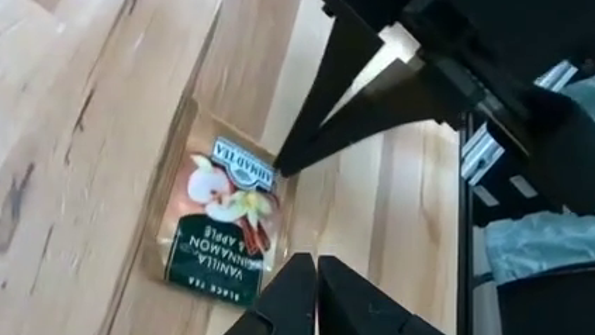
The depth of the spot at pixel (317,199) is 23.8 centimeters.
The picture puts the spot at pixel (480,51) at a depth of 16.6 centimeters.
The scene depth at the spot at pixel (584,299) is 187.5 centimeters.
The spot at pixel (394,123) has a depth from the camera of 18.4 centimeters.
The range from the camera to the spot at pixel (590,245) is 190.3 centimeters.
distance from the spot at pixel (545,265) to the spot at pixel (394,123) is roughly 212.0 centimeters
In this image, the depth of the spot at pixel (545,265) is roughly 197.9 centimeters.
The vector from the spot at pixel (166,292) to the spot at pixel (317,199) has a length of 9.9 centimeters.
